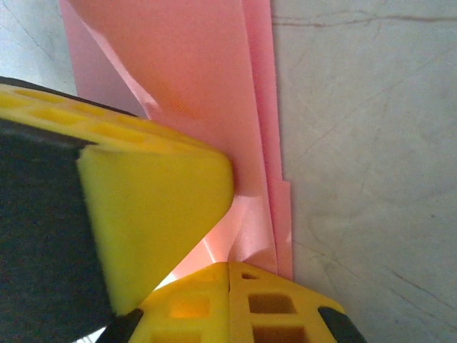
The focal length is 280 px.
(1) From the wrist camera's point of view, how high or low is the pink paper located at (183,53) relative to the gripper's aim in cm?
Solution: up by 6.8 cm
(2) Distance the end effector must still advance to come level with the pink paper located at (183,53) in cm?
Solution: 1.7 cm
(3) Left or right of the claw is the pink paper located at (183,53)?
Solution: left
